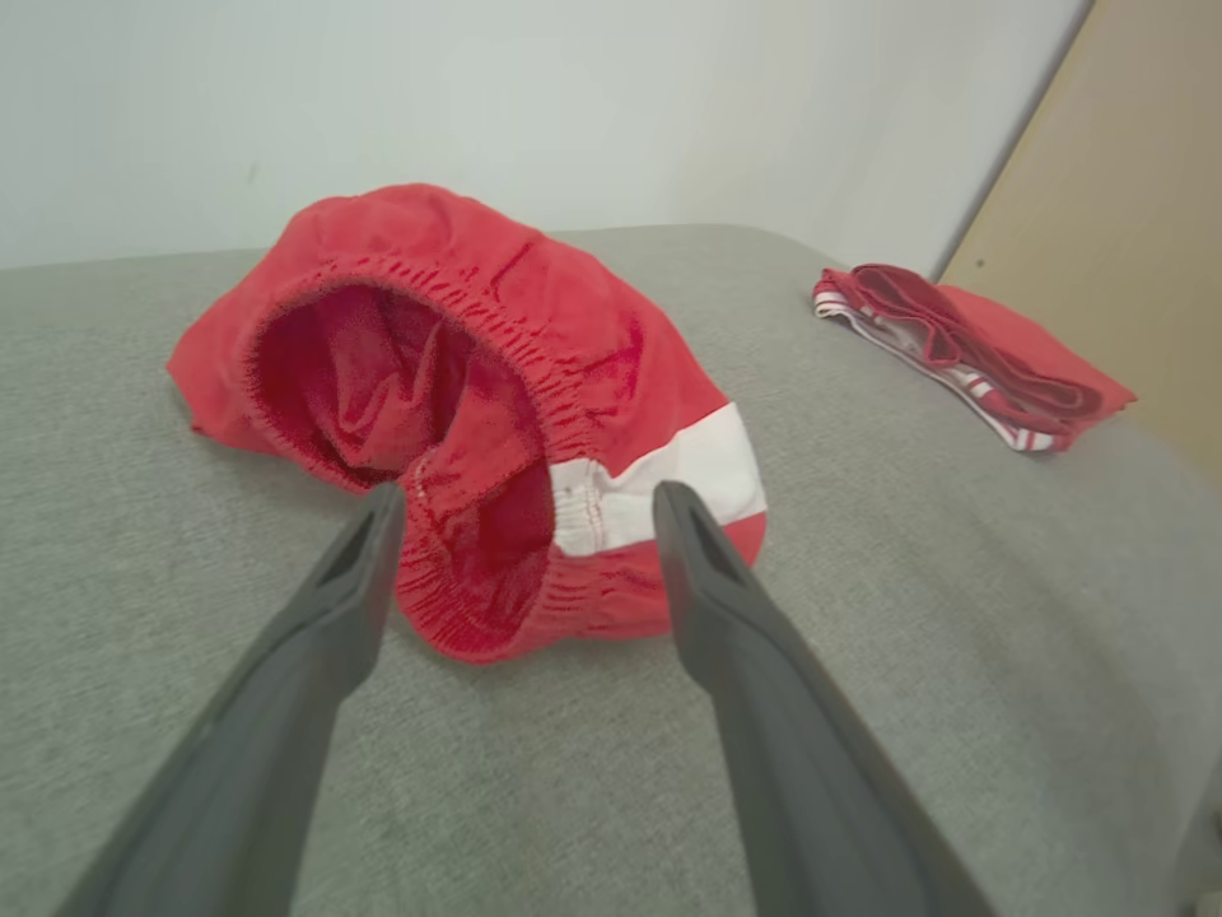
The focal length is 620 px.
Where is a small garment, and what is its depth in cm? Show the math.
Position in the image: (1038, 392)
Edge pixels: (855, 269), (1087, 429)
Apparent span = sqrt((1087 - 855)**2 + (429 - 269)**2) = 282 px
Real span ~ 16.6 cm
Depth = focal length * real span / apparent span = 620 * 16.6 / 282 = 36.5 cm
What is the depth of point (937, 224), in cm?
116.2
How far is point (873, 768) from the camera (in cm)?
6.1
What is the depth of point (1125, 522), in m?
0.336
